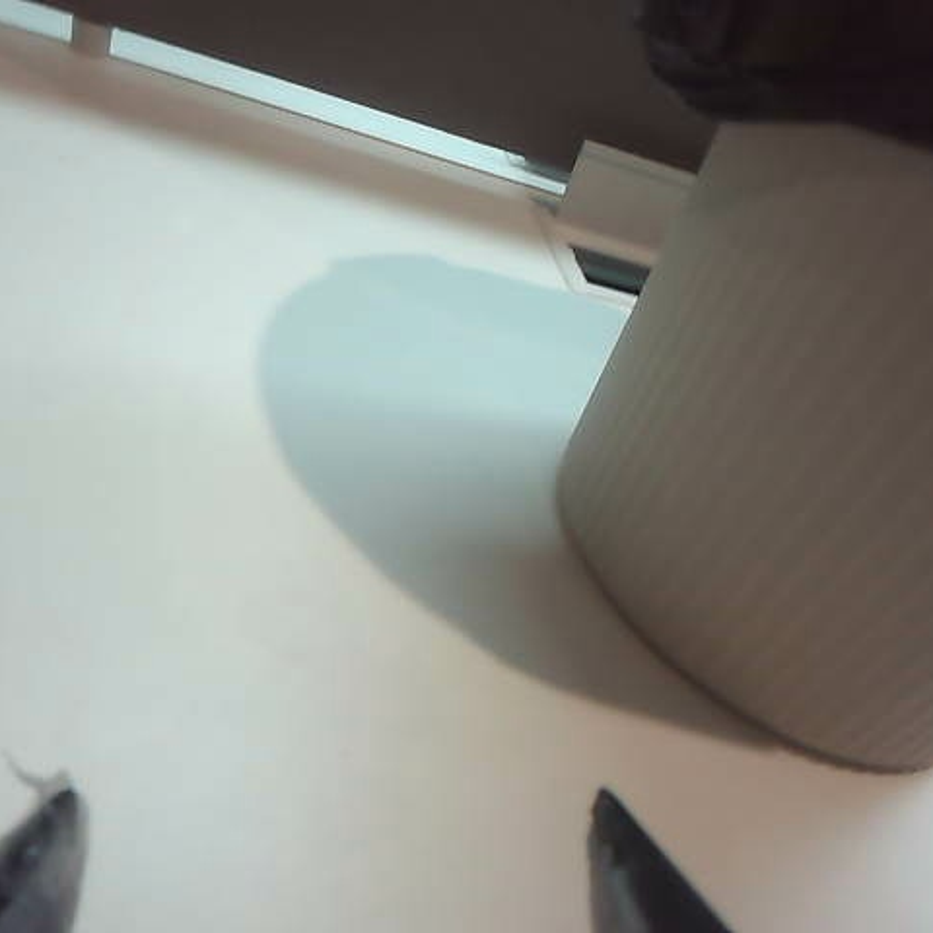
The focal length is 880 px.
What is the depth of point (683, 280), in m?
0.28
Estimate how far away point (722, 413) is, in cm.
26.5
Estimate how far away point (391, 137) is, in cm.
61.1
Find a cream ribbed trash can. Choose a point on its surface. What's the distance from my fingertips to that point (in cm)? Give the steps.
Where the fingertips would meet: at (330, 822), depth ≈ 9.5 cm
Cream ribbed trash can: at (792, 477), depth ≈ 24.5 cm
Ahead = object depth - fingertip depth = 24.5 - 9.5 = 15.0 cm
Right of the fingertips ≈ 11.3 cm
Down from the fingertips ≈ -3.6 cm
Distance = sqrt(ahead^2 + right^2 + down^2) = sqrt(15.0^2 + 11.3^2 + (-3.6)^2) = 19.1 cm
